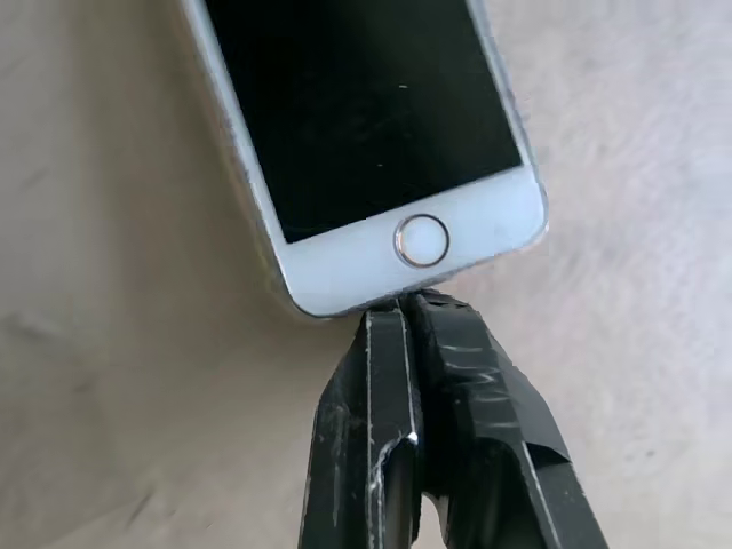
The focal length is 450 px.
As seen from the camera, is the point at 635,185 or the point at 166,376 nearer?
the point at 166,376

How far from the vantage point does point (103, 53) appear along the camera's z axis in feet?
0.310

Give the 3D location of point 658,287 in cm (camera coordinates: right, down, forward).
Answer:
(8.4, 0.4, 12.7)

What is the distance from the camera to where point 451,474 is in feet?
0.202

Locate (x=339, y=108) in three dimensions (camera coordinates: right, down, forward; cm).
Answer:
(-0.4, -3.3, 8.8)

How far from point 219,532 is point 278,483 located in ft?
0.056

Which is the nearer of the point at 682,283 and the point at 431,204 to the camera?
the point at 431,204

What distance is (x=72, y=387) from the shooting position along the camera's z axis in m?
0.096

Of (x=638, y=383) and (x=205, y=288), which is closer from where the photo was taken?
(x=205, y=288)

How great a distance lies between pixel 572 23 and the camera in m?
0.118

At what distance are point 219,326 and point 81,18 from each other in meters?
0.071

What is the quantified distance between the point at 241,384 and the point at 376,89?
0.069 metres

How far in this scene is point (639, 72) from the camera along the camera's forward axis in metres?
0.123

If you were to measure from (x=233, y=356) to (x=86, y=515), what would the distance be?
4.7cm

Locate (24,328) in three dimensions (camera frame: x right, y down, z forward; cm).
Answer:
(-7.1, 1.2, 9.4)

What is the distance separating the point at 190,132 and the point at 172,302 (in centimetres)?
3.7

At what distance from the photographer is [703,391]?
0.435ft

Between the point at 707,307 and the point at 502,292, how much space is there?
0.068 metres

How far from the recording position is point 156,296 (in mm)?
97

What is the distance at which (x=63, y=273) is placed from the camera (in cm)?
9.5

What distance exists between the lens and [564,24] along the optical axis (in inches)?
4.62
